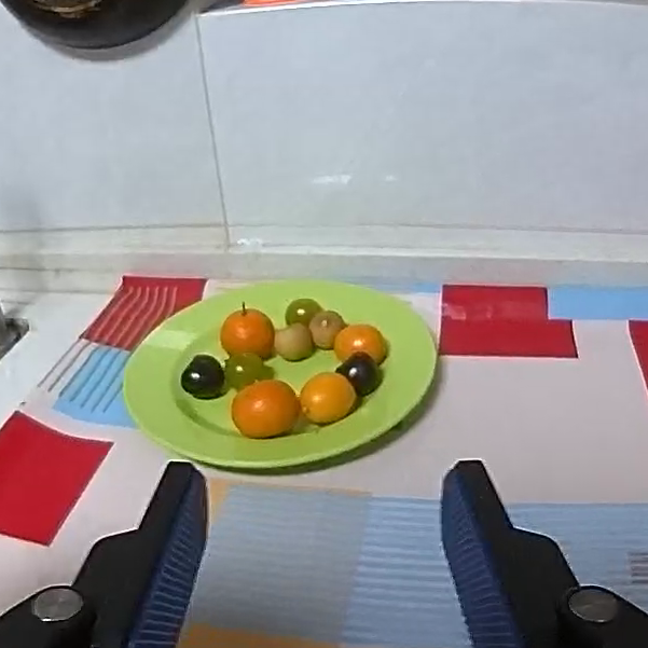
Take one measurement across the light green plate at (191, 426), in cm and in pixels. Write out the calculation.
Actual size ≈ 22.0 cm
Edge pixels: (124, 375), (433, 375)
Size in the image = 433 − 124 = 309 px
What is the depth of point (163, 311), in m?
0.559
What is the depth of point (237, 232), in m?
0.585
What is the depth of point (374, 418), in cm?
40.8
